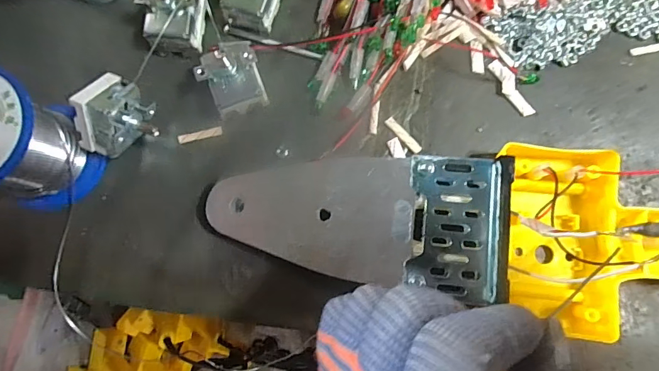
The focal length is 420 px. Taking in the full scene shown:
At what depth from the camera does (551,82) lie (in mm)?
257

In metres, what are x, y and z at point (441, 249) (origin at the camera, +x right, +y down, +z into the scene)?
(0.060, 0.034, 0.222)

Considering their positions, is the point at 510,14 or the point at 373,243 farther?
the point at 510,14

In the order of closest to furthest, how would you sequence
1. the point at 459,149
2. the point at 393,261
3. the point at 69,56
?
1. the point at 393,261
2. the point at 459,149
3. the point at 69,56

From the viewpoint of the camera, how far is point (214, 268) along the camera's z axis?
24.9cm

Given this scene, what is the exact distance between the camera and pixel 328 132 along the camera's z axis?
26.0cm

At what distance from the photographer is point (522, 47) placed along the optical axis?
0.259 m

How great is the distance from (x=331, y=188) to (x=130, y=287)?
132mm

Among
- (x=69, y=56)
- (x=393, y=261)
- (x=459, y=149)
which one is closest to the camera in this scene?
(x=393, y=261)

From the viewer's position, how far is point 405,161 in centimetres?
23.0

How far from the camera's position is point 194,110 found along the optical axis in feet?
0.883

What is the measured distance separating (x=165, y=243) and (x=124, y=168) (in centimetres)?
5.5

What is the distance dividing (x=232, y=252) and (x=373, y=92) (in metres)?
0.131

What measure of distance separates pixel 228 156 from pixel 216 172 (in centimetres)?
1.3

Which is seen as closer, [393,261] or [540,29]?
[393,261]

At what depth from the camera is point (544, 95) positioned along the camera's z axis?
256mm

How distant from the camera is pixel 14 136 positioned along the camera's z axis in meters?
0.203

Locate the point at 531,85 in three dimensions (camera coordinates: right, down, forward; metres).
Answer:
(0.126, -0.062, 0.256)

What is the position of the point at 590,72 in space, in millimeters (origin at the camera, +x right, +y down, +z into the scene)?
(164, -71, 258)

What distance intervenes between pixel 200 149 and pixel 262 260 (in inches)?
3.16

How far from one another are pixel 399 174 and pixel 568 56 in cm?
13.8

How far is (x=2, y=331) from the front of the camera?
1.065 metres

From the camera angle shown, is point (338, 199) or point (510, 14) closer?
point (338, 199)
